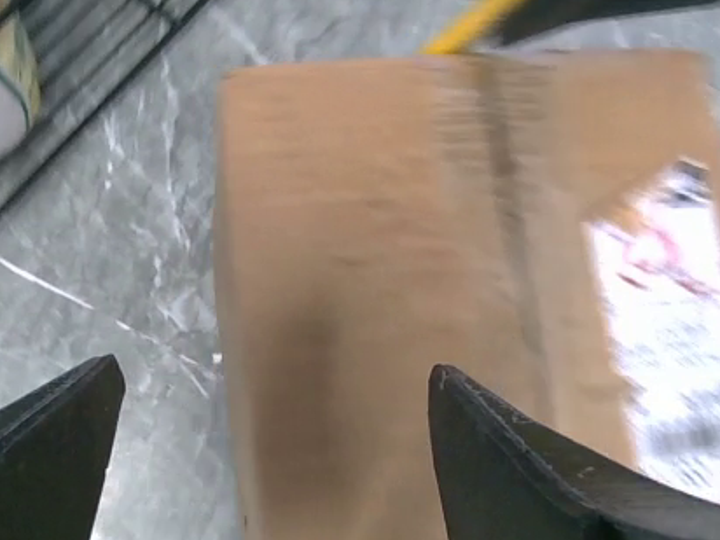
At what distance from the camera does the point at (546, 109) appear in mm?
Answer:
Its depth is about 249mm.
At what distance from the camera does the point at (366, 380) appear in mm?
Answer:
Its depth is about 214mm.
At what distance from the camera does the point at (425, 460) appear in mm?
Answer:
Its depth is about 212mm.
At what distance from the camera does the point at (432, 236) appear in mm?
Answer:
Its depth is about 230mm.
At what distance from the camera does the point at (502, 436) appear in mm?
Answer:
Its depth is about 101mm.
